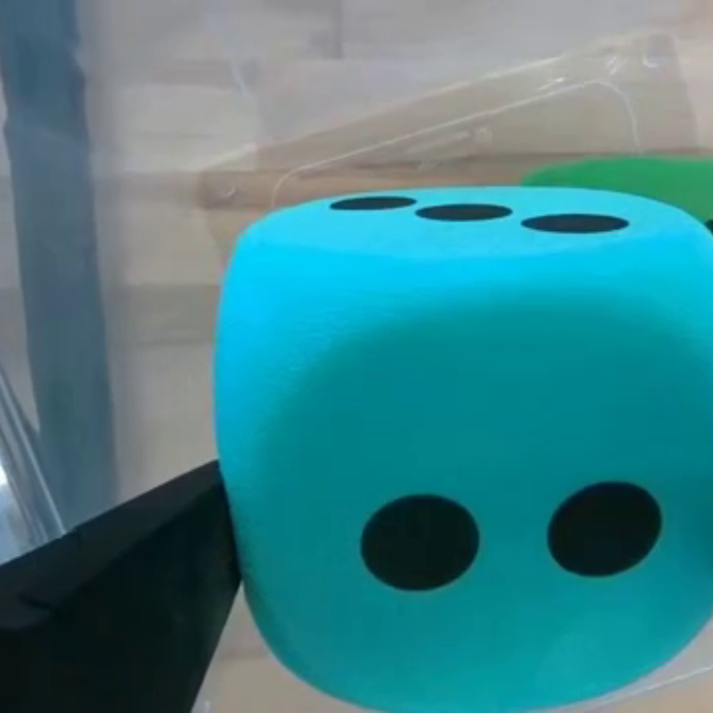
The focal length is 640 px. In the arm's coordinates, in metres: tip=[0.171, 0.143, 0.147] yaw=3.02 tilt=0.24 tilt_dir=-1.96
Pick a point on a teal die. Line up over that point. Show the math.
Teal die: pixel (490, 353)
Spot straight below the gripper: (490, 473)
Error right in the image ~ -0.005 m
Error up in the image ~ 0.024 m
Image right, in the arm's axes = (cos(yaw), sin(yaw)) = (cos(3.02), sin(3.02)) = (-0.993, 0.121)
Image up, in the arm's axes = (-sin(yaw), cos(yaw)) = (-0.121, -0.993)
Move = error right * image right + error up * image up = -0.005 * (-0.993, 0.121) + 0.024 * (-0.121, -0.993) = (0.002, -0.024) m
Goal = tip + move = (0.171, 0.143) + (0.002, -0.024) = (0.173, 0.119) m
Distance to move = sqrt(0.002**2 + (-0.024)**2) = 0.024 m
Lined up before the move (within 0.02 m)? 0.024 >= 0.02, so no
